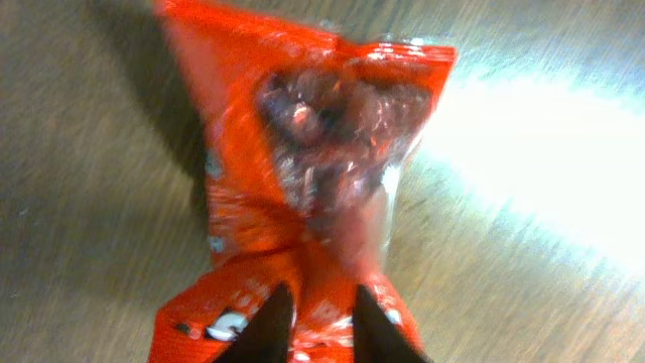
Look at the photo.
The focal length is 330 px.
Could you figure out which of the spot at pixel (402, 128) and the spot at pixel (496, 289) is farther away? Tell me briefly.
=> My answer is the spot at pixel (496, 289).
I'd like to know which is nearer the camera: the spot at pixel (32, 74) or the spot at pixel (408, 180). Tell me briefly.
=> The spot at pixel (32, 74).
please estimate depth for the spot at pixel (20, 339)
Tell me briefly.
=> Roughly 145 mm.
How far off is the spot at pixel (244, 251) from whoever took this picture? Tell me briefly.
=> I'd estimate 127 mm.
